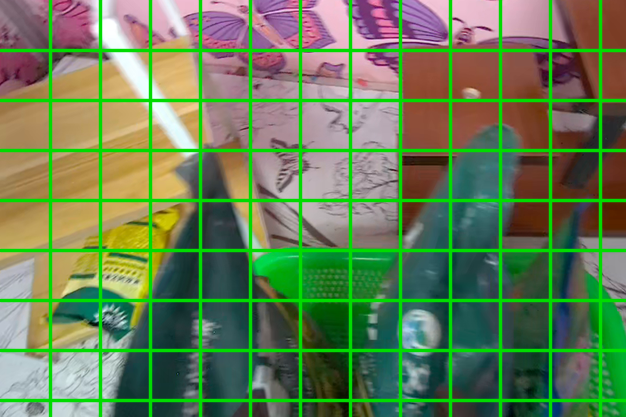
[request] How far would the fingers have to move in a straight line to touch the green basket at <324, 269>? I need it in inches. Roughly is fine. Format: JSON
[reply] {"answer_in": 14}
